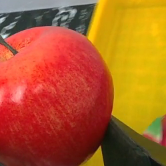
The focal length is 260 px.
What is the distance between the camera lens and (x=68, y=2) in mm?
558

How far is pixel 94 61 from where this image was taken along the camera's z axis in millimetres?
121

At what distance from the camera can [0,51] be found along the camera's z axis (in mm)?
126

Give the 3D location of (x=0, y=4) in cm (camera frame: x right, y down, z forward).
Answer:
(-19.3, -18.6, 59.4)

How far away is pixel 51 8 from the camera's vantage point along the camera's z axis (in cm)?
57.2

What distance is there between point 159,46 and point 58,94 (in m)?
0.36

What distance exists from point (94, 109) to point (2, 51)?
54 millimetres

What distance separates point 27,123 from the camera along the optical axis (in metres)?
0.10

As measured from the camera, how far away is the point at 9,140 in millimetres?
105

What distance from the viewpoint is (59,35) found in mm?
123

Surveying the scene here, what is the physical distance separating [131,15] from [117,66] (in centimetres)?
11.3

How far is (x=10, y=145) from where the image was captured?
0.10m

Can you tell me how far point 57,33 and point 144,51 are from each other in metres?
0.34

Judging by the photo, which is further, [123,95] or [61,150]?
[123,95]

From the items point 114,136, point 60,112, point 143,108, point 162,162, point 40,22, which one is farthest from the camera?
point 40,22

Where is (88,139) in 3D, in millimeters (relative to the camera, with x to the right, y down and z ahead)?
(2, 25, 116)

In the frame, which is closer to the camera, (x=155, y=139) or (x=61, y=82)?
(x=61, y=82)
